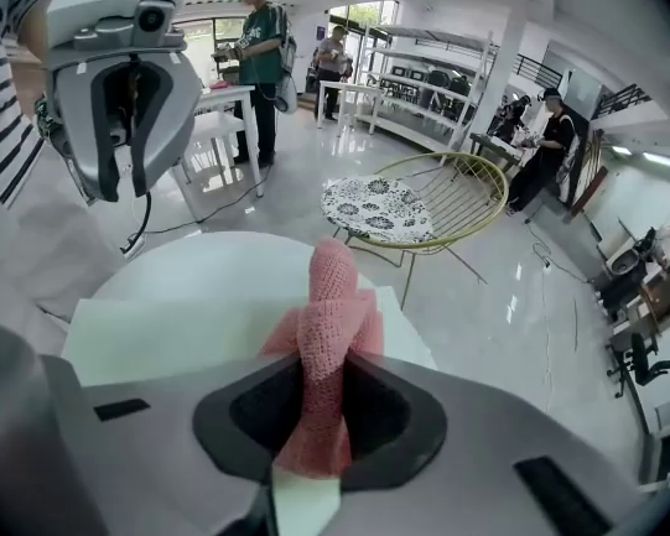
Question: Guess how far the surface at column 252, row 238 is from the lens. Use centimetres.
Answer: Close to 23.9 cm.

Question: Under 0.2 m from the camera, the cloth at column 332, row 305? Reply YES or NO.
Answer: YES

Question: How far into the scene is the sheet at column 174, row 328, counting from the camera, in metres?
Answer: It's about 0.155 m away.

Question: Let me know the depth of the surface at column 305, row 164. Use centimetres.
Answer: I'd estimate 172.7 cm.

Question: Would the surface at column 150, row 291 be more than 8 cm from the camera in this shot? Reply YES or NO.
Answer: YES

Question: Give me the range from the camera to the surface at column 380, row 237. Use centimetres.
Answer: It's roughly 52.8 cm from the lens.

